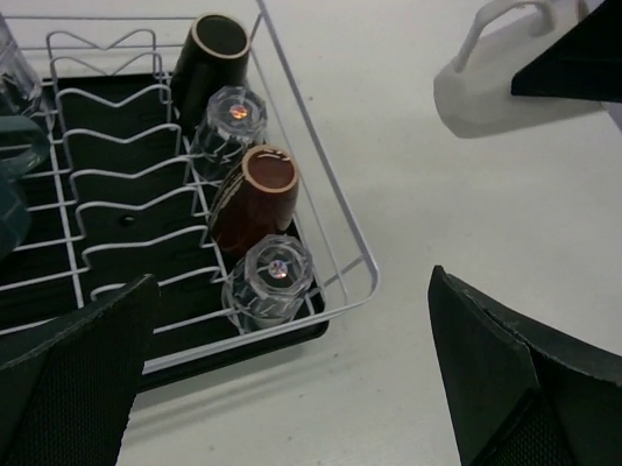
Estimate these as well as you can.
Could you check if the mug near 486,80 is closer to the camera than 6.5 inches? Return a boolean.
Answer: false
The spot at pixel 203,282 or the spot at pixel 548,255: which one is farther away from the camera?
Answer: the spot at pixel 548,255
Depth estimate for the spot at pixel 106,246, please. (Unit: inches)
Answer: about 14.7 inches
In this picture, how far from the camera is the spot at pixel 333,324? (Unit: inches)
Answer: about 17.2 inches
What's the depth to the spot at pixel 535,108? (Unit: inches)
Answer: about 12.2 inches
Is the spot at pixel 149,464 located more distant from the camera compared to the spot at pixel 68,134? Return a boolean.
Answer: false
